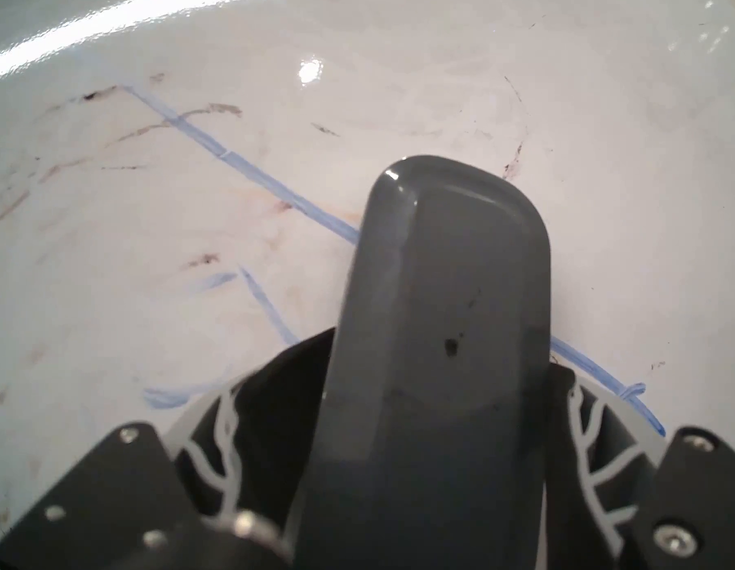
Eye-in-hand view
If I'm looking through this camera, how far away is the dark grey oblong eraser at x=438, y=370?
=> 3.6 in
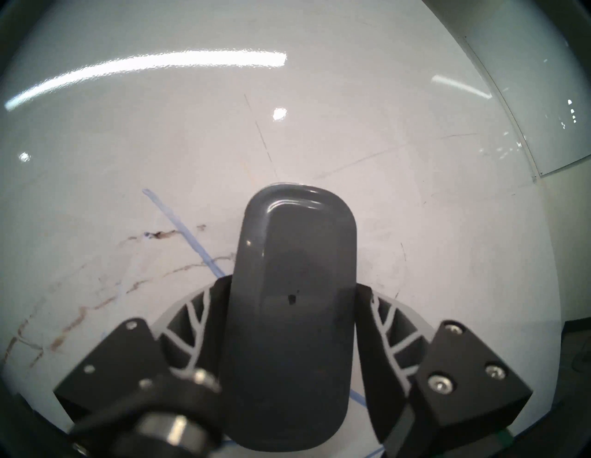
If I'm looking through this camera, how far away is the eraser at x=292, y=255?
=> 4.0 in
